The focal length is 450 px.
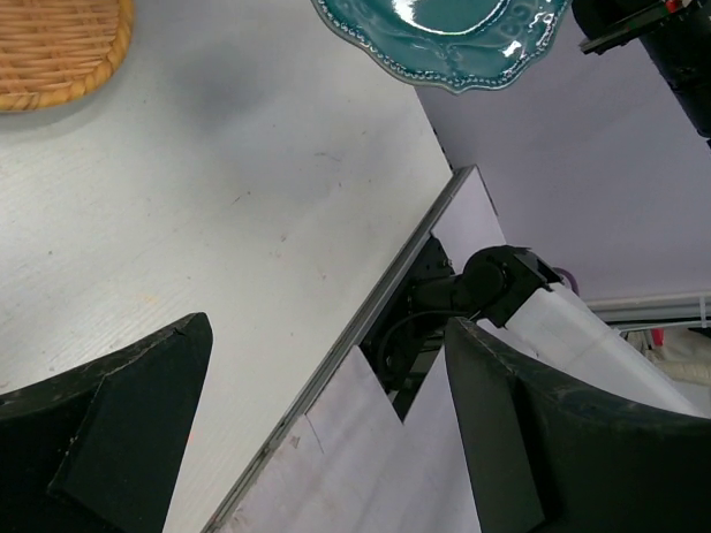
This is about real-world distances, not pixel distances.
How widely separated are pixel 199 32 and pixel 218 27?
0.069ft

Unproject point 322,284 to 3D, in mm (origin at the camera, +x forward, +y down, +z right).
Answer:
(414, 17, -31)

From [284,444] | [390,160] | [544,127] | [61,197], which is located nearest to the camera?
[61,197]

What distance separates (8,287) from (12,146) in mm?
78

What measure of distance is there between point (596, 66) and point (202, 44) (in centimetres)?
45.8

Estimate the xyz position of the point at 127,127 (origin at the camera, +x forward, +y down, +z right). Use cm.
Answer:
(29.4, -9.2, -15.1)

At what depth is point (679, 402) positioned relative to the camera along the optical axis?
0.353 meters

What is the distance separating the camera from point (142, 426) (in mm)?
99

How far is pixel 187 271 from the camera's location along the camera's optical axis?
0.312m

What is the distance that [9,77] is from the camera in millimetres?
230

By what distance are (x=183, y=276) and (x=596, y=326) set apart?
1.118 ft

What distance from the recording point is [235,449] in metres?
0.320

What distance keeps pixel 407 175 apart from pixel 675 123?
0.325 meters

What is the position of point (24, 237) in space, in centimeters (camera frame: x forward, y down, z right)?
(24.0, -1.6, -18.1)

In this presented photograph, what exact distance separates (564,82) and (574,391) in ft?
1.956

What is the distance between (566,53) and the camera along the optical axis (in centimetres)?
55.4

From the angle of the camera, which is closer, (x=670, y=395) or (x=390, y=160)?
(x=670, y=395)

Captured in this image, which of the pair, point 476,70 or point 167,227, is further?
point 167,227

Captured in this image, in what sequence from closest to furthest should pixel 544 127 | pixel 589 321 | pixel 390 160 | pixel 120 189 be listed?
pixel 120 189 < pixel 589 321 < pixel 390 160 < pixel 544 127

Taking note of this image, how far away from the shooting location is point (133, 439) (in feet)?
0.312

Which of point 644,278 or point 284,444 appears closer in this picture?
point 284,444

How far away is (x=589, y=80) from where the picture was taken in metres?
0.562

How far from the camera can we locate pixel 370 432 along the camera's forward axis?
1.424ft
